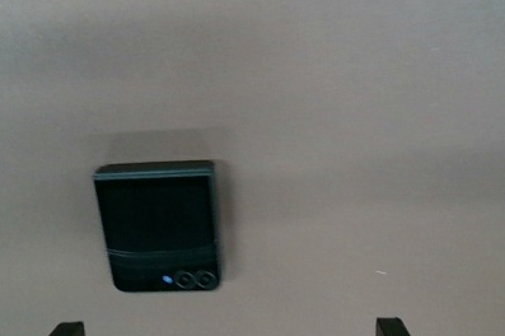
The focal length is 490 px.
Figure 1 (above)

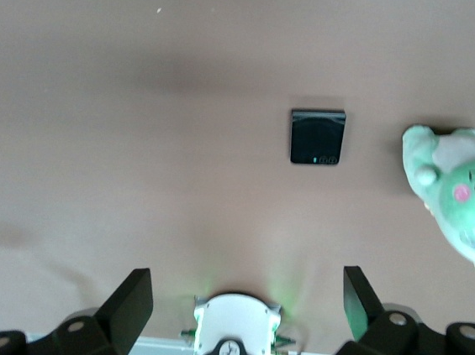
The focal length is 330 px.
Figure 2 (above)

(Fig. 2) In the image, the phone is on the right.
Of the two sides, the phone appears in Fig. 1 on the left.
